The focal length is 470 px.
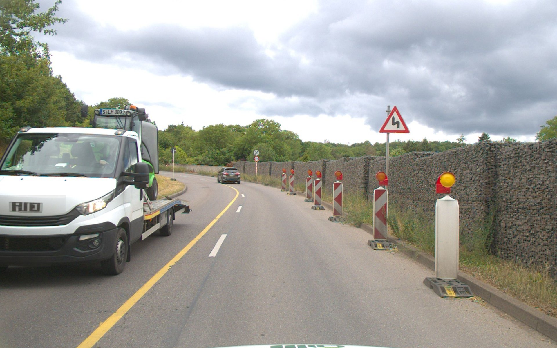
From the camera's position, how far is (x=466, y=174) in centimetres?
920

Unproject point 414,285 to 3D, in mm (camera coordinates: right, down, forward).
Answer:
(1863, 1547, 6638)

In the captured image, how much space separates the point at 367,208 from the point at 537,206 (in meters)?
8.03

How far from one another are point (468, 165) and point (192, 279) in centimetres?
569

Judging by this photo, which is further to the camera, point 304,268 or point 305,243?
point 305,243

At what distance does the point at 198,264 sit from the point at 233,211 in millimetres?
9769

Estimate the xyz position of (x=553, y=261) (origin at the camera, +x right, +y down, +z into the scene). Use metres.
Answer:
(3.25, 1.03, 5.63)

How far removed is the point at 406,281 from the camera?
6787mm

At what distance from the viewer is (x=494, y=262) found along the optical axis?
24.8 ft

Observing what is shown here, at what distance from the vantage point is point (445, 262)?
6.34 m

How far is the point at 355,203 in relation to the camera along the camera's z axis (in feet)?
51.3

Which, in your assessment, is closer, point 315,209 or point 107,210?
point 107,210

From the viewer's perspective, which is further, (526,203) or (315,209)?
(315,209)

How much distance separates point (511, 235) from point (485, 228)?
486 mm

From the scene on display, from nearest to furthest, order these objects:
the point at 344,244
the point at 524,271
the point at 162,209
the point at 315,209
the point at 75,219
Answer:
the point at 524,271 → the point at 75,219 → the point at 162,209 → the point at 344,244 → the point at 315,209

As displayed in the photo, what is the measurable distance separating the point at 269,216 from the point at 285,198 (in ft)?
31.8

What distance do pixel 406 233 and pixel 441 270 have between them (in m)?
3.71

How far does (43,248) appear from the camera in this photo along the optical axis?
21.8 feet

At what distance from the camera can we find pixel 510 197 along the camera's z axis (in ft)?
25.9

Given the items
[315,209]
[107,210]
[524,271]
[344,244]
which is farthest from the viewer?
[315,209]

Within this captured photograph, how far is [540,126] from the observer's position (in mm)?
75414

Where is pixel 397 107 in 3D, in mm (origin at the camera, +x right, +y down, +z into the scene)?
(3165, -1681, 13001)

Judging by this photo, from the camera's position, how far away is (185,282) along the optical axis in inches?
261
